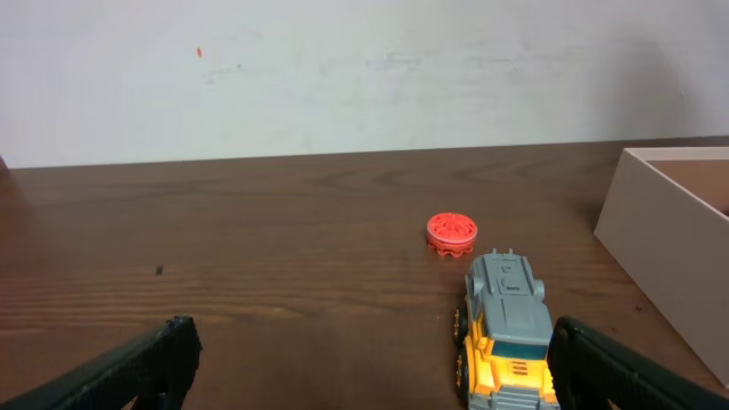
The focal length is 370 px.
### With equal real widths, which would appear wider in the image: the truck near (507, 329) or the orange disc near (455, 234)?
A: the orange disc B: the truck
B

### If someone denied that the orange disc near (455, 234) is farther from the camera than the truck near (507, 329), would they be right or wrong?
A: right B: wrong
B

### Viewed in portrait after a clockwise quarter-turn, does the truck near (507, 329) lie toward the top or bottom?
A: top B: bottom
B

